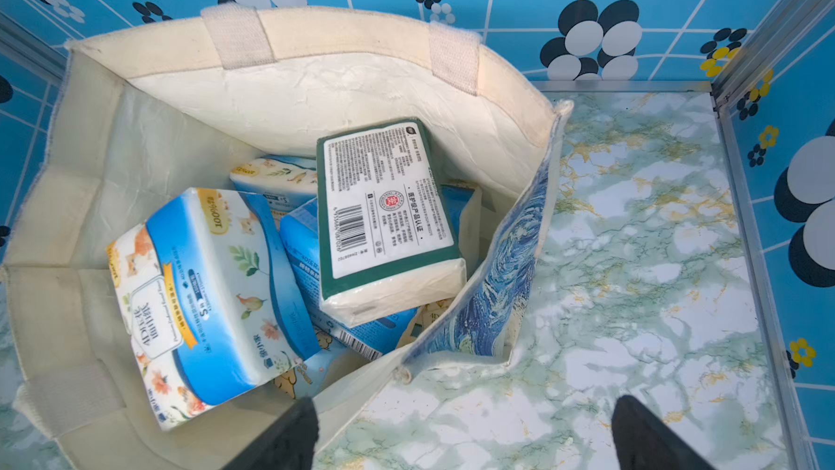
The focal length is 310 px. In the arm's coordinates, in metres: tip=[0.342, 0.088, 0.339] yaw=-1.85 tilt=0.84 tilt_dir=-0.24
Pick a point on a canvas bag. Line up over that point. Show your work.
Canvas bag: at (191, 95)
Going straight down, the gripper lands at: (469, 379)
Error right in the picture ≈ -0.215 m
Error up in the picture ≈ 0.195 m
Picture right, in the arm's axes = (cos(yaw), sin(yaw)) = (cos(-1.85), sin(-1.85)) = (-0.276, -0.961)
Picture up, in the arm's axes = (-sin(yaw), cos(yaw)) = (0.961, -0.276)
Move = error right × picture right + error up × picture up = -0.215 × (-0.276, -0.961) + 0.195 × (0.961, -0.276) = (0.247, 0.153) m
Target = tip + move = (0.342, 0.088) + (0.247, 0.153) = (0.589, 0.241) m
Length of the move = √(0.247² + 0.153²) = 0.291 m
Already lined up (within 0.02 m)? 0.291 ≥ 0.02, so no
